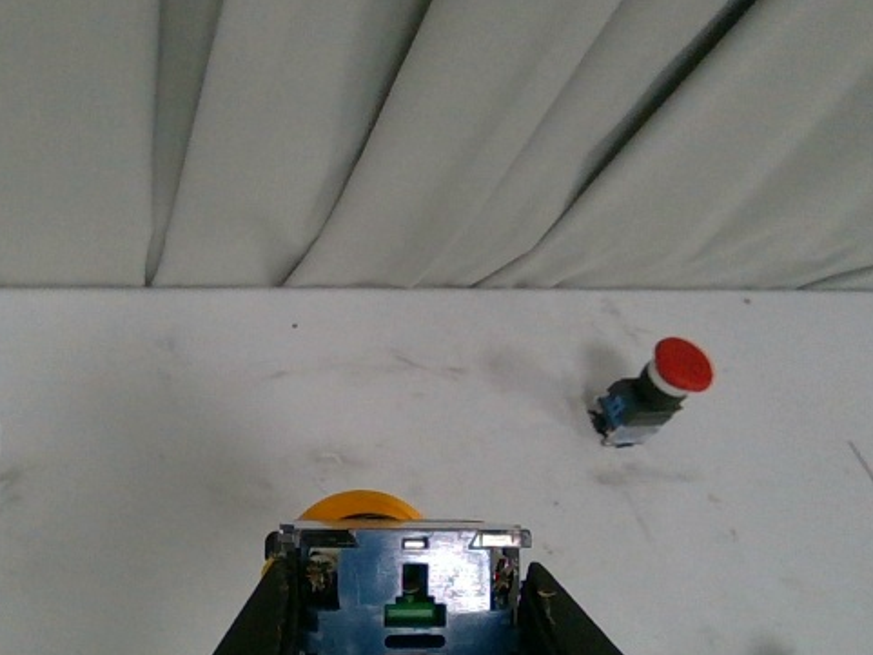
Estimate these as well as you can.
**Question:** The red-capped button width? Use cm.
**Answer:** 3.7 cm

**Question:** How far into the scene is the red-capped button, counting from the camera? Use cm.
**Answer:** 41.9 cm

